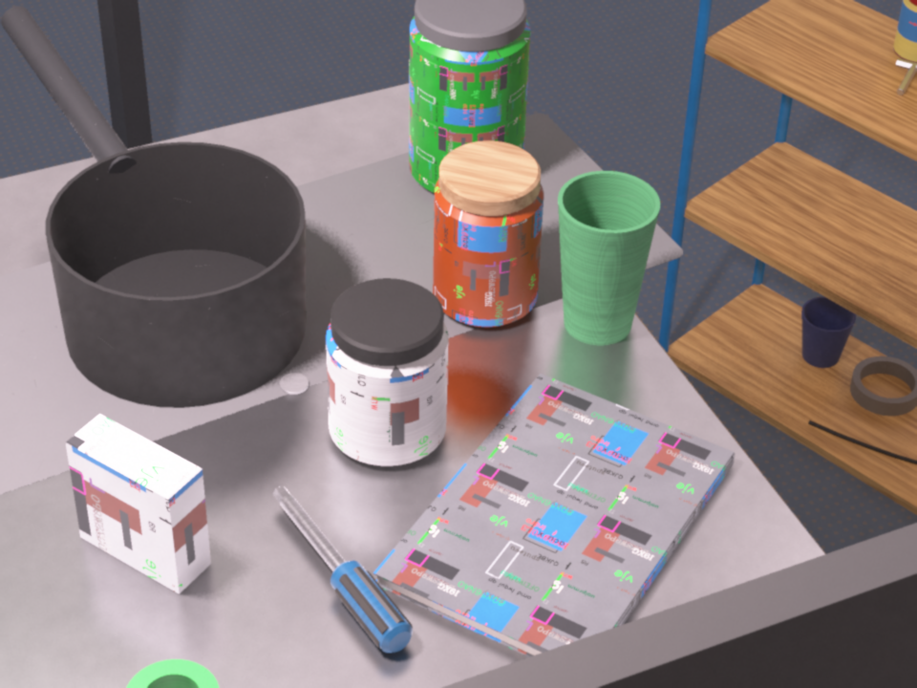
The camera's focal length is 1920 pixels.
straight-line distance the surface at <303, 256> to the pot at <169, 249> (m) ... 0.15
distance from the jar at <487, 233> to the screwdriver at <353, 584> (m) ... 0.27
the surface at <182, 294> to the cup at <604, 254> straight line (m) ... 0.30
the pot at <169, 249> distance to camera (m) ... 1.38
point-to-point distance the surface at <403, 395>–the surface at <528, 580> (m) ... 0.14
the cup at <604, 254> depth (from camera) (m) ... 1.26
